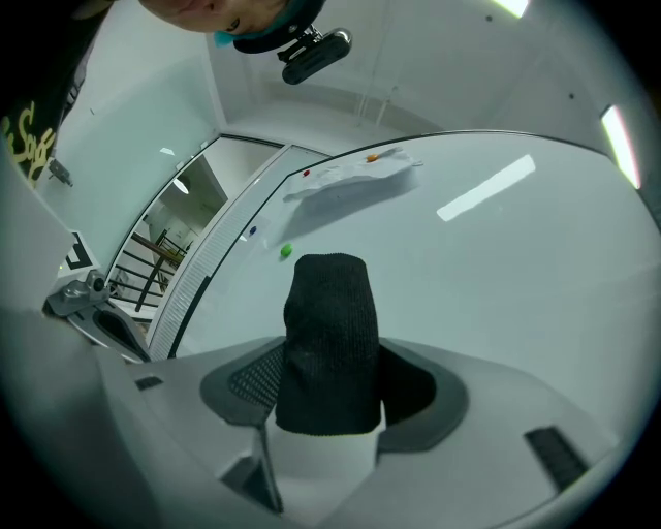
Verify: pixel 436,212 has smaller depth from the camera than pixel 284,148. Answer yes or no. yes
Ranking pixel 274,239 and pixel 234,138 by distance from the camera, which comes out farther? pixel 234,138
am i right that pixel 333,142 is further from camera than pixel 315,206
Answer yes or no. yes
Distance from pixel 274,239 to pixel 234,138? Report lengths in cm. 165.8 centimeters
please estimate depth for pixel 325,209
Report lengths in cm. 29.2 centimeters
